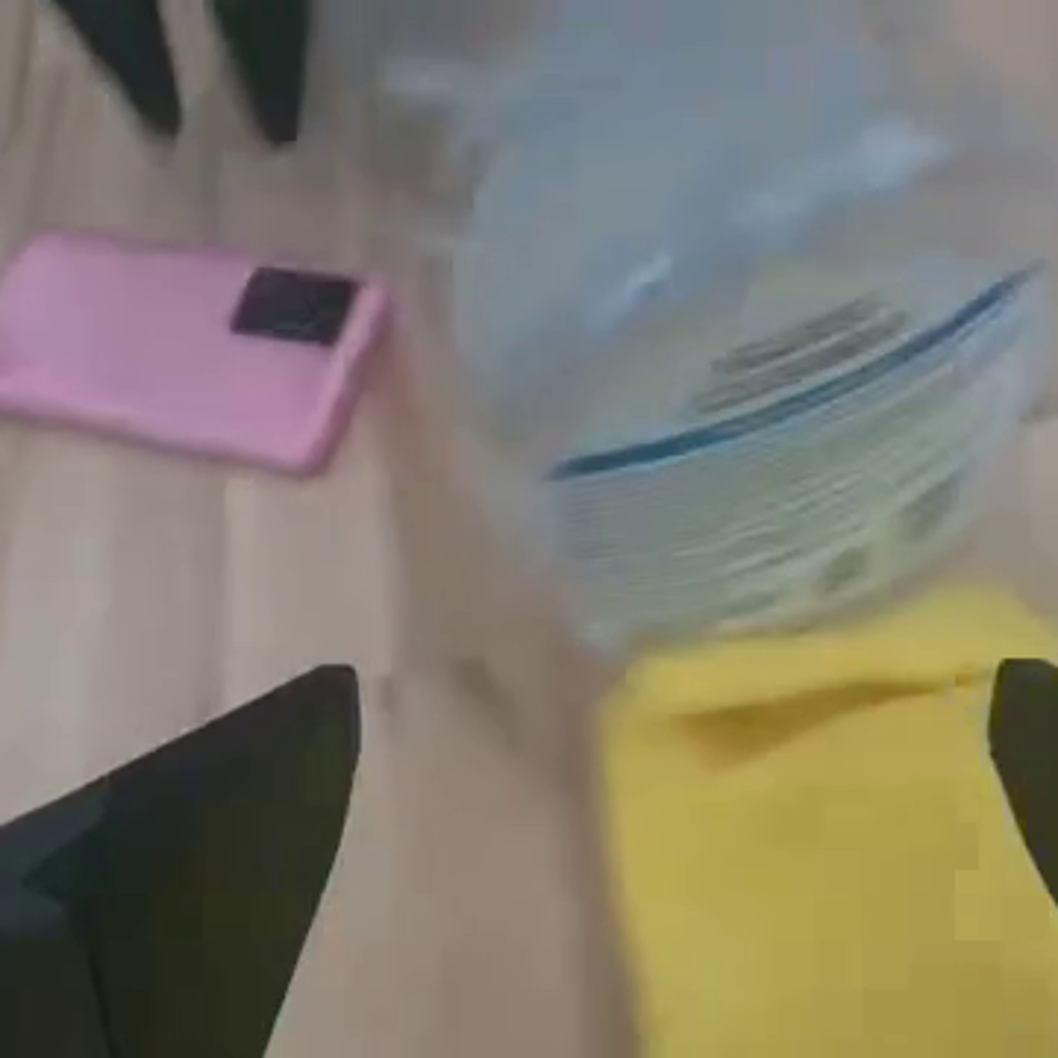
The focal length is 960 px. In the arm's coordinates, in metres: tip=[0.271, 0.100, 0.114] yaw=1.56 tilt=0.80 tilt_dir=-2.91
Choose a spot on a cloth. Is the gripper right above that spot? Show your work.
Cloth: at (844, 921)
Spot straight below the gripper: (751, 807)
Error right in the picture ~ 0.017 m
Error up in the picture ~ -0.022 m
Picture right, in the arm's axes = (cos(yaw), sin(yaw)) = (cos(1.56), sin(1.56)) = (0.011, 1.000)
Picture up, in the arm's axes = (-sin(yaw), cos(yaw)) = (-1.000, 0.011)
Move = error right * picture right + error up * picture up = 0.017 * (0.011, 1.000) + (-0.022) * (-1.000, 0.011) = (0.022, 0.017) m
Target = tip + move = (0.271, 0.100) + (0.022, 0.017) = (0.293, 0.117) m
Length of the move = sqrt(0.022**2 + 0.017**2) = 0.028 m
Lined up (within 0.02 m)? 0.028 >= 0.02, so no
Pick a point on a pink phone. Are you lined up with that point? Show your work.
Pink phone: at (177, 348)
Spot straight below the gripper: (751, 807)
Error right in the picture ~ -0.178 m
Error up in the picture ~ 0.154 m
Picture right, in the arm's axes = (cos(yaw), sin(yaw)) = (cos(1.56), sin(1.56)) = (0.011, 1.000)
Picture up, in the arm's axes = (-sin(yaw), cos(yaw)) = (-1.000, 0.011)
Move = error right * picture right + error up * picture up = -0.178 * (0.011, 1.000) + 0.154 * (-1.000, 0.011) = (-0.156, -0.176) m
Target = tip + move = (0.271, 0.100) + (-0.156, -0.176) = (0.115, -0.076) m
Length of the move = sqrt((-0.156)**2 + (-0.176)**2) = 0.235 m
Lined up (within 0.02 m)? 0.235 >= 0.02, so no
